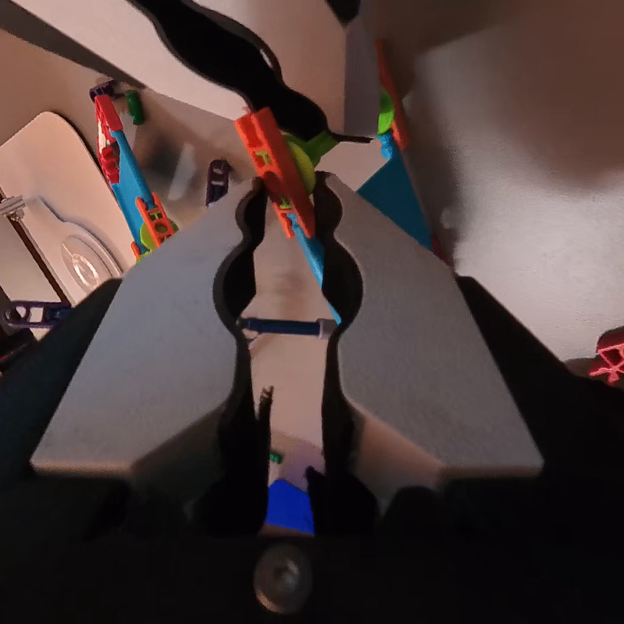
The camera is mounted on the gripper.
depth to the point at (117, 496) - 65 mm
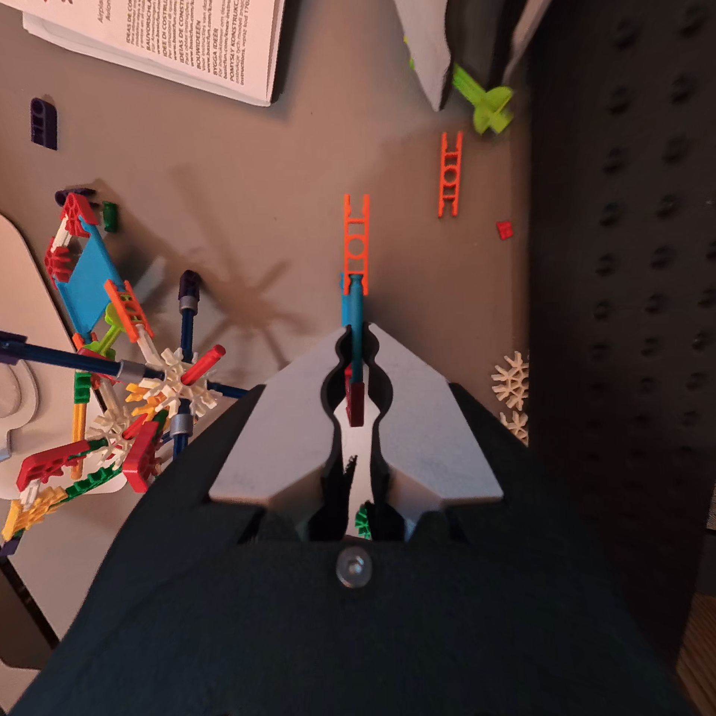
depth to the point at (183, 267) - 194 mm
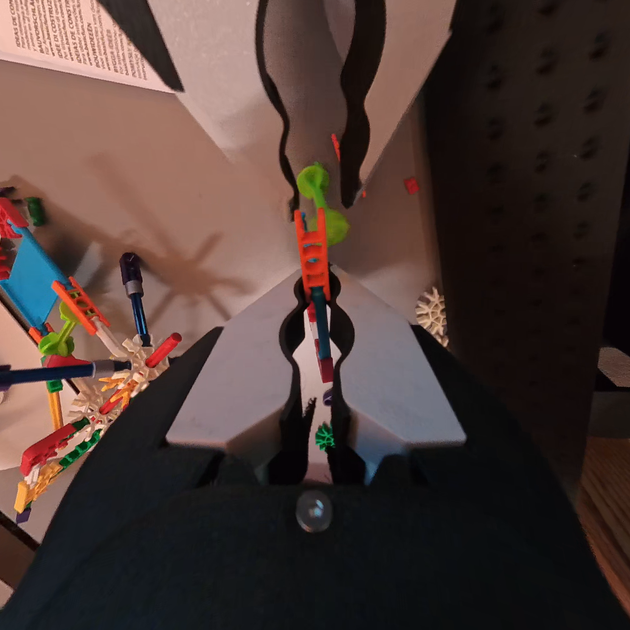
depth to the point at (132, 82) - 149 mm
